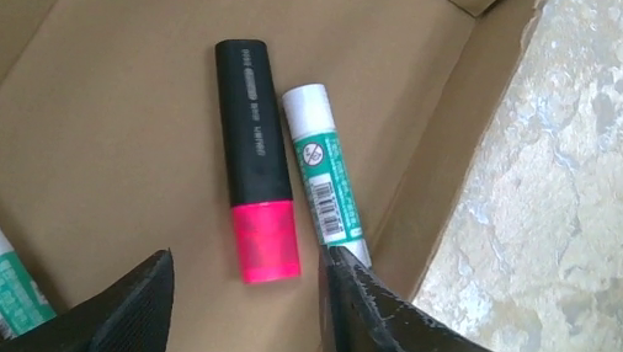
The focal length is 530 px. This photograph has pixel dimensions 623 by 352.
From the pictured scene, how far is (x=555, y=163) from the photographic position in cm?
27.4

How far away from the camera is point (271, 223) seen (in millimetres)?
222

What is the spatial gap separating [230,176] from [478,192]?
0.397 ft

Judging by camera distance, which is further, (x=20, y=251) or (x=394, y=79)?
(x=394, y=79)

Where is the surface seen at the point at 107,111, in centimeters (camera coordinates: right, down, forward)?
(-9.0, -2.9, 22.9)

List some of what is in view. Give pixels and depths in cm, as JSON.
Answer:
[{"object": "pink cap", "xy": [266, 243], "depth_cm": 22.1}]

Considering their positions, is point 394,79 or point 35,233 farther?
point 394,79

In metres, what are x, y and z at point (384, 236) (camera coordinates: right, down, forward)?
(0.032, 0.027, 0.241)

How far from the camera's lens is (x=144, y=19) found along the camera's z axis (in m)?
0.238

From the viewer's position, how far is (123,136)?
22.9 centimetres

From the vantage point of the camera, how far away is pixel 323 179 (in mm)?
228

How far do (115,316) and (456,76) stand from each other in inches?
8.22

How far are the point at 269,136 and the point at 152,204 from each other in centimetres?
5.9

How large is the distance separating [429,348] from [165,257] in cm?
7.9

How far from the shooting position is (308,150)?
23.0cm

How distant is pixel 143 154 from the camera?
9.07 inches

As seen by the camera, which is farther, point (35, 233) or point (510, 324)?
point (510, 324)

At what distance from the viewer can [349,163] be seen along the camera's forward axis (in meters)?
0.250
